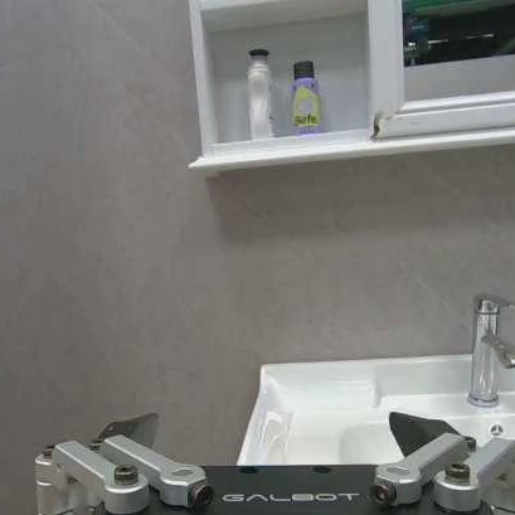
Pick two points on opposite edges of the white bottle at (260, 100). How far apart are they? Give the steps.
Actual span ≈ 14.3 cm
Opposite edges: (258, 49), (262, 137)
Span in pixels = √((262 - 258)² + (137 - 49)²) = 88 px
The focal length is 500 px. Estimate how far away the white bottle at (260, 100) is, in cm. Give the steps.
Distance = focal length × actual span / span in pixels = 500 × 14.3 / 88 = 81.2 cm
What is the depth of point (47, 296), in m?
0.995
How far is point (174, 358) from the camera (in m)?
0.985
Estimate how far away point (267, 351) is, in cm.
96.1
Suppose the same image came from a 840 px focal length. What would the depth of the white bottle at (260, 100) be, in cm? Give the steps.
Distance = focal length × actual span / span in pixels = 840 × 14.3 / 88 = 136.5 cm
